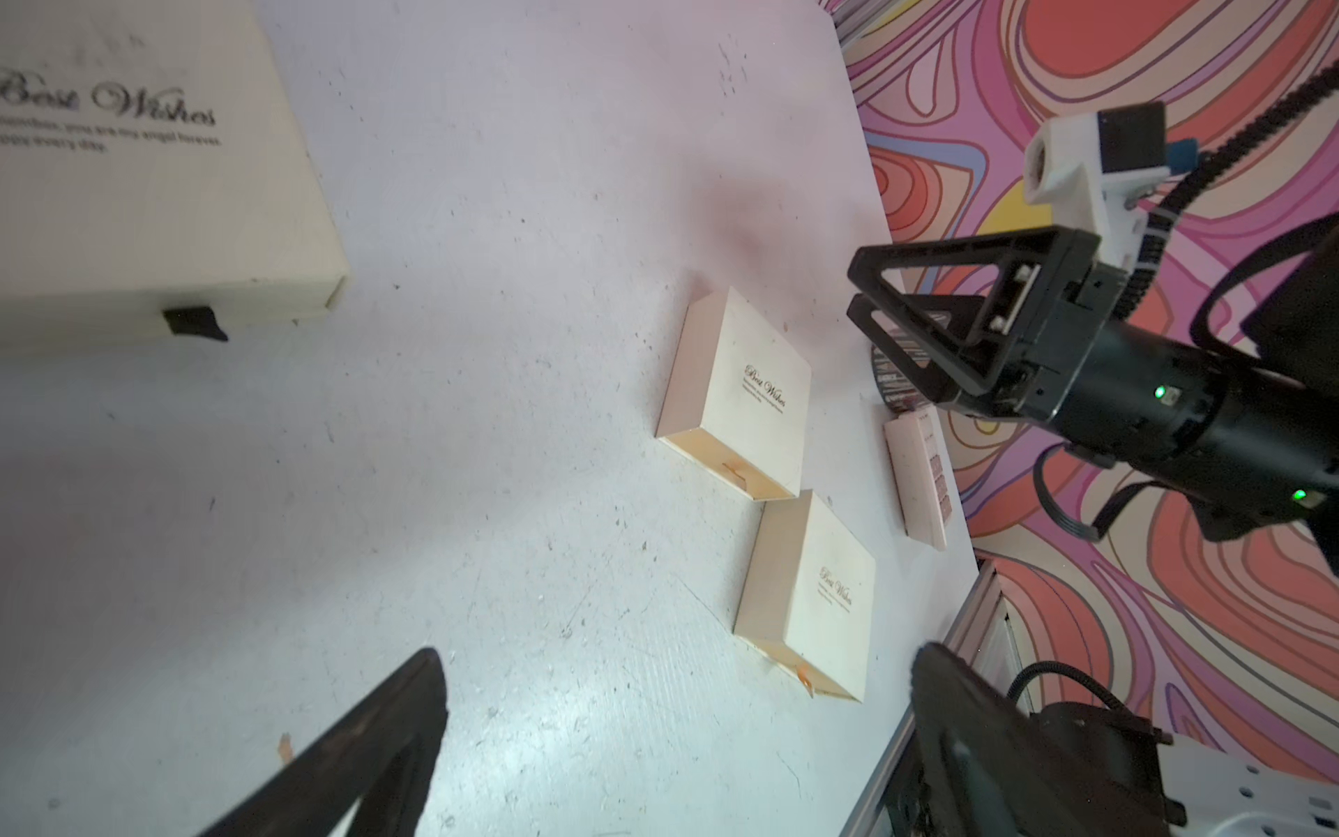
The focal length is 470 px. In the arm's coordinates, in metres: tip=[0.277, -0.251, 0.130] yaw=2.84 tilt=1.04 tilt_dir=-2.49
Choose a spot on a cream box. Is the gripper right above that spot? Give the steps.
Cream box: at (169, 228)
Going straight down, the gripper lands at: (454, 629)
Offset right in the picture: about -0.096 m
Offset up in the picture: about 0.096 m
Picture right, in the arm's axes = (cos(yaw), sin(yaw)) = (cos(2.84), sin(2.84)) = (-0.955, 0.297)
Picture up, in the arm's axes = (-sin(yaw), cos(yaw)) = (-0.297, -0.955)
Move = offset right * picture right + offset up * picture up = -0.096 * (-0.955, 0.297) + 0.096 * (-0.297, -0.955) = (0.063, -0.120) m
Target = tip + move = (0.277, -0.251) + (0.063, -0.120) = (0.340, -0.371) m
Distance to move = sqrt(0.063^2 + (-0.120)^2) = 0.136 m
Lined up (within 0.02 m)? 0.136 >= 0.02, so no
